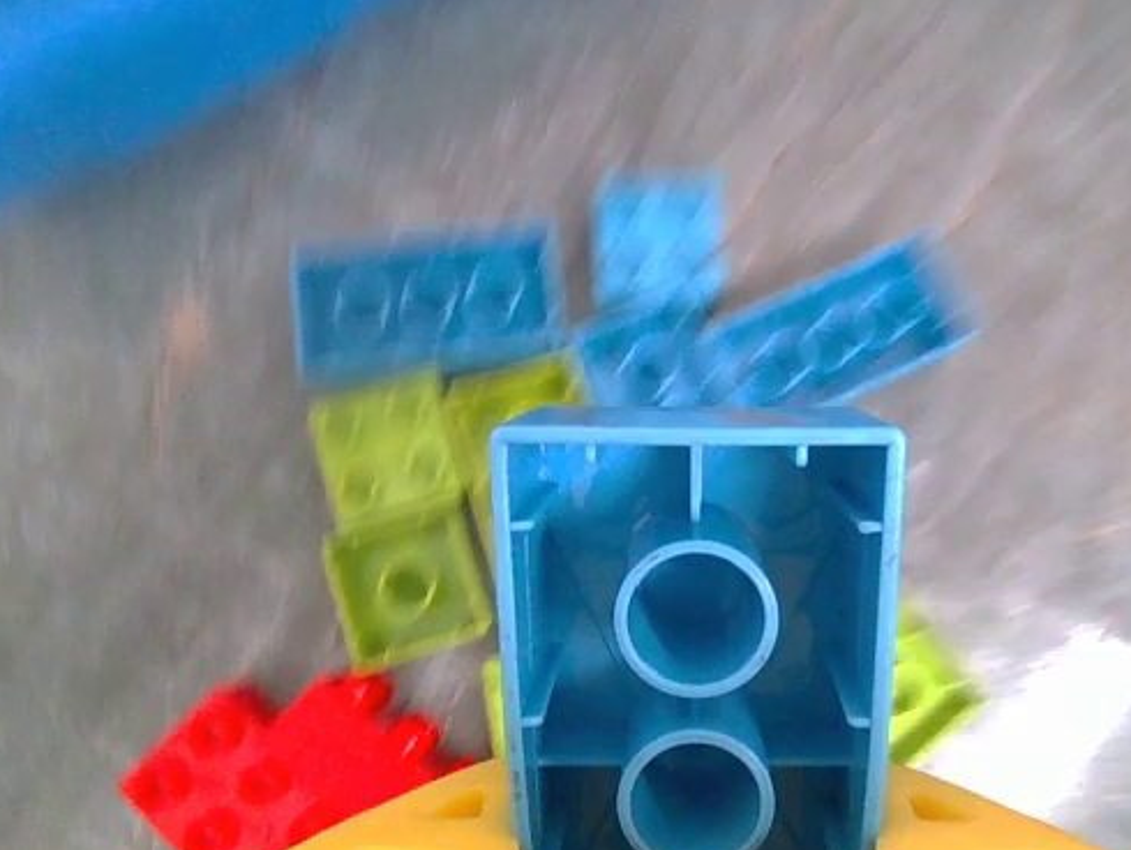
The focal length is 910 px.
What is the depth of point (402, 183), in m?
0.250
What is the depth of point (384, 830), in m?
0.075
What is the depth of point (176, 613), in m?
0.228
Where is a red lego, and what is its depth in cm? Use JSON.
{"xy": [241, 781], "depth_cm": 20.5}
